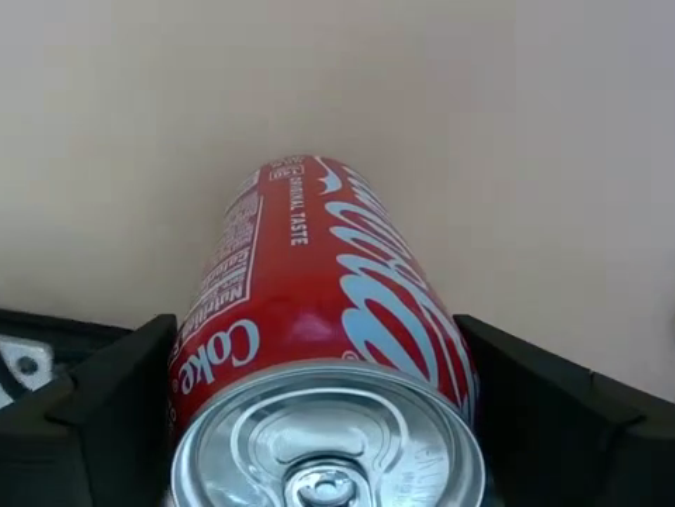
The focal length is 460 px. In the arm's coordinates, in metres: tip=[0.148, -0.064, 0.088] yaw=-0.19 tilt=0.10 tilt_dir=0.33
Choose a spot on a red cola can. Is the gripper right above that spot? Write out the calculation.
Red cola can: pixel (319, 351)
Going straight down, the gripper lands at: (315, 337)
Error right in the picture ≈ -0.006 m
Error up in the picture ≈ 0.014 m (as if seen from straight overhead; perspective puts the point's pixel below the landing spot)
Picture right, in the arm's axes = (cos(yaw), sin(yaw)) = (cos(-0.19), sin(-0.19)) = (0.982, -0.189)
Picture up, in the arm's axes = (-sin(yaw), cos(yaw)) = (0.189, 0.982)
Move = error right * picture right + error up * picture up = -0.006 * (0.982, -0.189) + 0.014 * (0.189, 0.982) = (-0.003, 0.015) m
Goal = tip + move = (0.148, -0.064) + (-0.003, 0.015) = (0.145, -0.049) m
Length of the move = sqrt((-0.003)^2 + 0.015^2) = 0.015 m
Lined up (within 0.02 m)? 0.015 < 0.02, so yes
